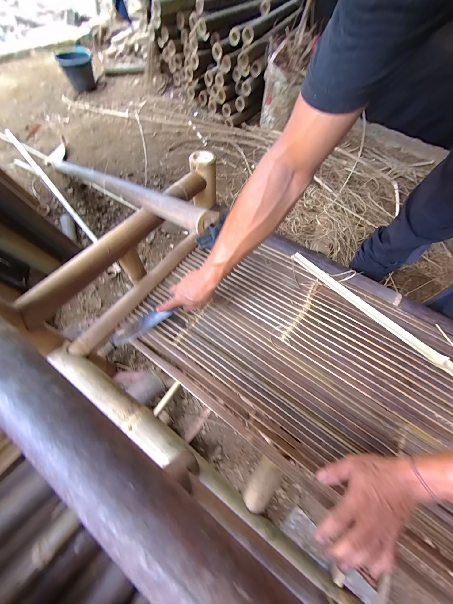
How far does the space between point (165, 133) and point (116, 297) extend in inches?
52.22

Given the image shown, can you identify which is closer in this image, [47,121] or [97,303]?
[97,303]

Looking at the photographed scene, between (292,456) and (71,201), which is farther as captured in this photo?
(71,201)

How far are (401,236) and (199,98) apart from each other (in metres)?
1.926

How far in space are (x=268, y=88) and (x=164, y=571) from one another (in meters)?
1.998

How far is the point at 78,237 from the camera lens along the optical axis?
1.033m

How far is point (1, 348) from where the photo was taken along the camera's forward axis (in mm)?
268

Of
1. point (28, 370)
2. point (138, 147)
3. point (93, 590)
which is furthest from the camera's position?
point (138, 147)

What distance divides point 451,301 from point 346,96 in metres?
0.618

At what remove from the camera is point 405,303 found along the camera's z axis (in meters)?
0.616

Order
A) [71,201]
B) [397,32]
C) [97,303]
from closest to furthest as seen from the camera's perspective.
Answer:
[397,32]
[97,303]
[71,201]

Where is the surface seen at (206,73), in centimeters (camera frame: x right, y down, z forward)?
(-13.7, -156.7, 154.9)

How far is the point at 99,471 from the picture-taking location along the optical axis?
0.211 meters

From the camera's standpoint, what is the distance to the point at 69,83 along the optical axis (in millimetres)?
1779

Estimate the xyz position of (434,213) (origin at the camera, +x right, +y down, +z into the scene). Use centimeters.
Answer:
(44.6, -18.9, 49.3)

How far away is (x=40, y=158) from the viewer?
134.8 cm

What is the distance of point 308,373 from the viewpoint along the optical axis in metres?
0.525

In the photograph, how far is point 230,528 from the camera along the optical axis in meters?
0.297

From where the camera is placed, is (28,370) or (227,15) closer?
(28,370)

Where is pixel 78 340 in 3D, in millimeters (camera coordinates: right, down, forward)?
(-351, 91, 535)

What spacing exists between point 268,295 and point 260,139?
4.807 feet

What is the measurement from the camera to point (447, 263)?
1.124 meters

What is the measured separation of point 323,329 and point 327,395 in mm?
156
